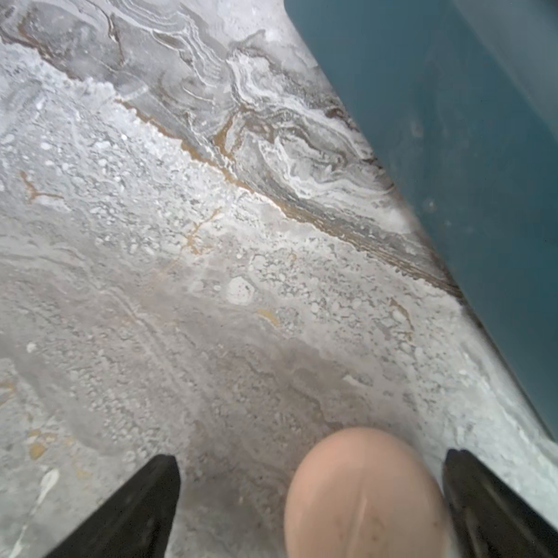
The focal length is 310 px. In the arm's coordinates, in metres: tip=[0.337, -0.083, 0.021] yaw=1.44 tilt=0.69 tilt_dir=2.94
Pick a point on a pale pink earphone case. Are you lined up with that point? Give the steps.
Pale pink earphone case: pixel (366, 493)
Going straight down, the gripper lands at: (309, 450)
Error right in the image ≈ 0.015 m
Error up in the image ≈ -0.006 m
Image right, in the arm's axes = (cos(yaw), sin(yaw)) = (cos(1.44), sin(1.44)) = (0.130, 0.991)
Image up, in the arm's axes = (-sin(yaw), cos(yaw)) = (-0.991, 0.130)
Move = error right × image right + error up × image up = 0.015 × (0.130, 0.991) + (-0.006) × (-0.991, 0.130) = (0.008, 0.014) m
Target = tip + move = (0.337, -0.083) + (0.008, 0.014) = (0.345, -0.069) m
Distance to move = √(0.008² + 0.014²) = 0.016 m
Lined up (within 0.02 m)? 0.016 < 0.02, so yes
